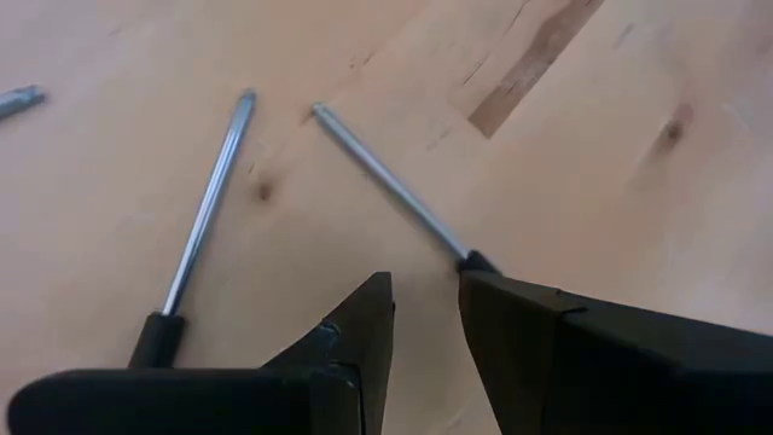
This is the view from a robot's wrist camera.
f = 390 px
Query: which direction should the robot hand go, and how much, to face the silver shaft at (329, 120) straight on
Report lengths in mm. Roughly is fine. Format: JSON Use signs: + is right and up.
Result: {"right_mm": -27, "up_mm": 44}
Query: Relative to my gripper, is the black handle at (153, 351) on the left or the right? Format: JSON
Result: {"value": "left"}
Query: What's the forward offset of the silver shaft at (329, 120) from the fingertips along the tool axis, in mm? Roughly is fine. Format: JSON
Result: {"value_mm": 17}
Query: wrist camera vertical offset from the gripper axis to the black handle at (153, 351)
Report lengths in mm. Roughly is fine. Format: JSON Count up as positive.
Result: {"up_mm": -5}
